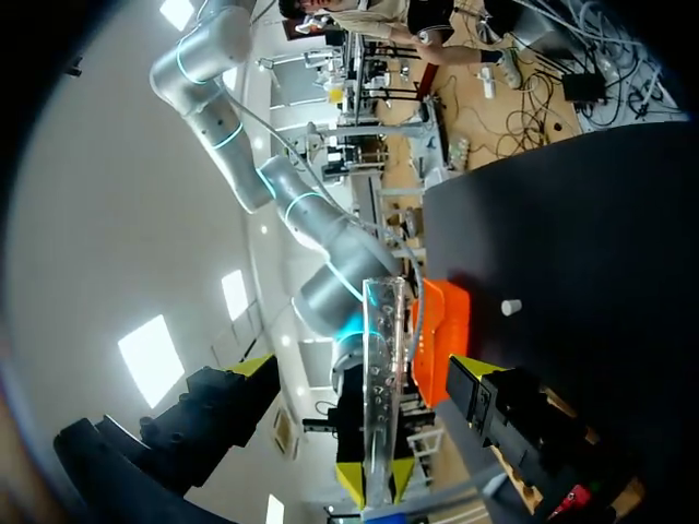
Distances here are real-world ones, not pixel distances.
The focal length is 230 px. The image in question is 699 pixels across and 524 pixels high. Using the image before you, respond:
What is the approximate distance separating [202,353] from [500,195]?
2.68 metres

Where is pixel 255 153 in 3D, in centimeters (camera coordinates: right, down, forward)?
(-202.0, -228.8, 365.9)

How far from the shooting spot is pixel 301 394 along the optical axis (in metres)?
5.06

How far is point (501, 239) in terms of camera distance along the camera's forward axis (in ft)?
1.03

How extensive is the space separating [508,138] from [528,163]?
3.922 feet

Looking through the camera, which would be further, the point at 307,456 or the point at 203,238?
the point at 307,456

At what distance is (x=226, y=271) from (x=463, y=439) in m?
3.17

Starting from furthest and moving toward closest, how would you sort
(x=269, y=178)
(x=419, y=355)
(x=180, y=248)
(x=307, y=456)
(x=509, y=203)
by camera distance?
(x=307, y=456), (x=180, y=248), (x=419, y=355), (x=269, y=178), (x=509, y=203)

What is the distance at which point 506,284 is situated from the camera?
12.32 inches

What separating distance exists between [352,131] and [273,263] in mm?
3369

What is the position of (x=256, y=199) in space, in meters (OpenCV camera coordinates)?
(-0.264, -0.187, 0.521)

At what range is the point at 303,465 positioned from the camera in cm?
360.0

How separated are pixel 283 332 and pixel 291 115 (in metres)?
5.17

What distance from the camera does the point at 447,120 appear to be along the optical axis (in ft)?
5.32

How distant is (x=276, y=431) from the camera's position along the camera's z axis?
3.11 metres

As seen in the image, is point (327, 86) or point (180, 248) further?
point (327, 86)

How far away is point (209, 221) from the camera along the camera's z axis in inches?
93.77

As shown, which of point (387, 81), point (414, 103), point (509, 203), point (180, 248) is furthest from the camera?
point (387, 81)

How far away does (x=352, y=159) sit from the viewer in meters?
4.33

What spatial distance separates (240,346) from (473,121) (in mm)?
3658

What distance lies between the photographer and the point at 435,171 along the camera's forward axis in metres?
1.56

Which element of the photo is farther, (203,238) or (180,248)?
(203,238)

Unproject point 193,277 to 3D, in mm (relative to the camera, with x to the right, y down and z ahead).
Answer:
(-1779, 47, 2006)
